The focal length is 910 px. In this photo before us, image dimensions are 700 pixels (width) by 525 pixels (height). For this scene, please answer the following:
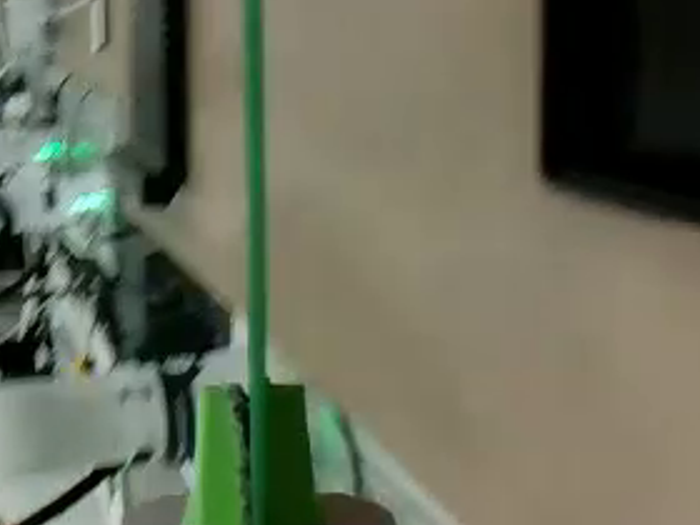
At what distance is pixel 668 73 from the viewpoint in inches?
10.95

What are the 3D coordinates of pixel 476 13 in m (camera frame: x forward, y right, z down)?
(0.398, 0.059, -0.112)

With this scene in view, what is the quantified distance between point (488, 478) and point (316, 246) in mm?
224

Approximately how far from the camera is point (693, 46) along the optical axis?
0.266 meters

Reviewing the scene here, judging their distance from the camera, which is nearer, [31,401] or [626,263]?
[626,263]

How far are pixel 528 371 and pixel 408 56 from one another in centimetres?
17.5

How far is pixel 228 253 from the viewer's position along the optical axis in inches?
30.24

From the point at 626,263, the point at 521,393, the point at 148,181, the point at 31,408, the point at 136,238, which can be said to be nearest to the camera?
the point at 626,263

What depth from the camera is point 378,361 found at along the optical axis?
0.525m

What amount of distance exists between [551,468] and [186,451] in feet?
2.409

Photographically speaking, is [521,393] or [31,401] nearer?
[521,393]

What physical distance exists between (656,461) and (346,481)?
65.5cm

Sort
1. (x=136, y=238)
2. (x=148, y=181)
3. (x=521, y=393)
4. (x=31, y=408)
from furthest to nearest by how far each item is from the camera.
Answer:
1. (x=136, y=238)
2. (x=31, y=408)
3. (x=148, y=181)
4. (x=521, y=393)

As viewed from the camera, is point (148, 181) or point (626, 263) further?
point (148, 181)

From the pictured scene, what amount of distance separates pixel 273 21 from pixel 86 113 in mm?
1895

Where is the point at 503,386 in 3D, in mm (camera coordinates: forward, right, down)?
(410, 71, 57)

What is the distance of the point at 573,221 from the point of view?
0.352 meters

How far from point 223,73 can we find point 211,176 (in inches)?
4.13

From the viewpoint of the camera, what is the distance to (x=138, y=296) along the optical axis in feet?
7.022

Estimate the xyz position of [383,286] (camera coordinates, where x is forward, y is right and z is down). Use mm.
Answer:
(511, 19, 14)

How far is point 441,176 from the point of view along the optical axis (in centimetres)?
44.1

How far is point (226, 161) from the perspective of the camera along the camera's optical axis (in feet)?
2.475

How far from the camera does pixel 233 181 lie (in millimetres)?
742
